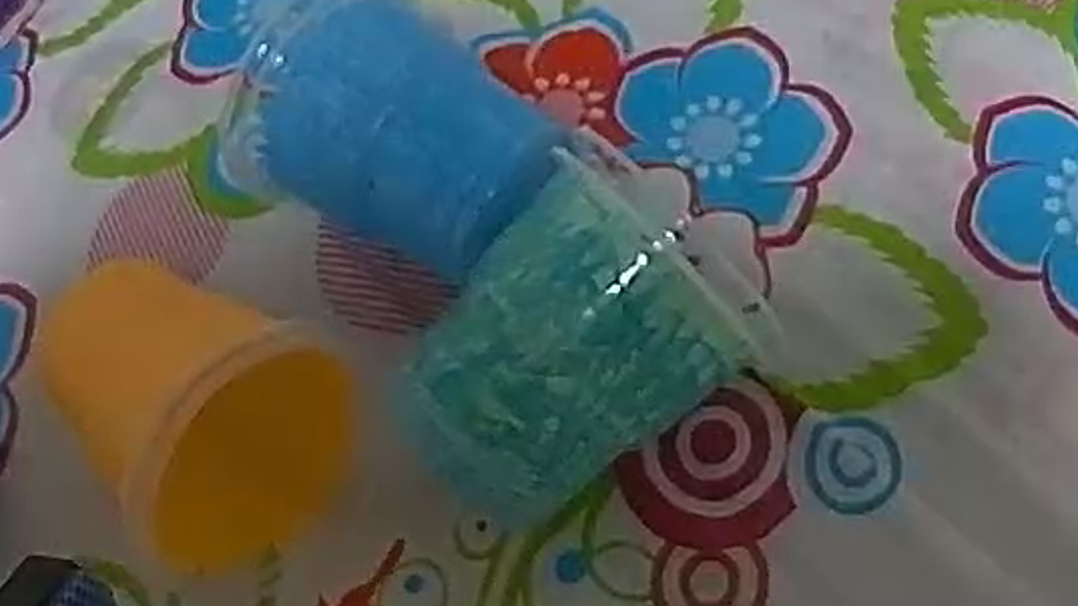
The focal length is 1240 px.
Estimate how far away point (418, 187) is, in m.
0.319
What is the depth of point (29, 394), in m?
0.362
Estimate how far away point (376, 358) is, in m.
0.349
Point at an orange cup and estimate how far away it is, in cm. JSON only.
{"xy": [177, 382], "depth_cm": 27.2}
